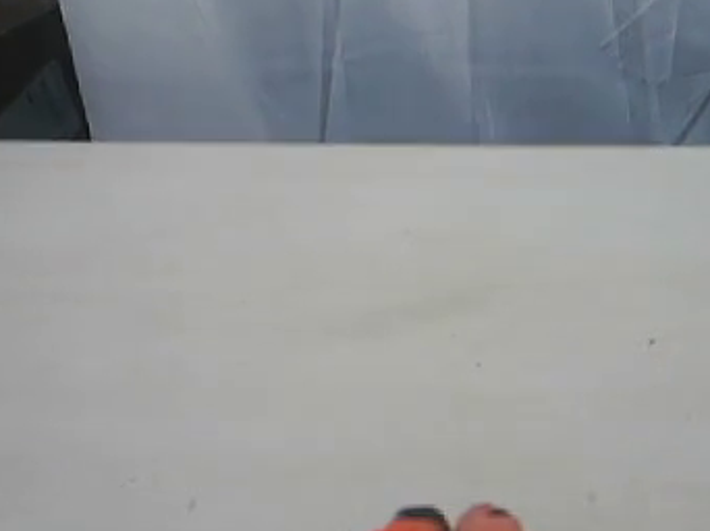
How much further away from here is the point at (333, 57) than the point at (158, 287)? Measure in cm. Roughly is fine. Reply in plain English. -> Just about 25 cm.
Check if the point at (36, 166) is closer to camera than the point at (241, 424). -> no
Quick one: depth of the point at (347, 467)? Measure in cm. Roughly is fine. Reply in plain English. -> Roughly 40 cm from the viewpoint.
If you measured from the camera, would the point at (23, 15) or the point at (675, 527) be closer? Reply in plain English. -> Going with the point at (675, 527).
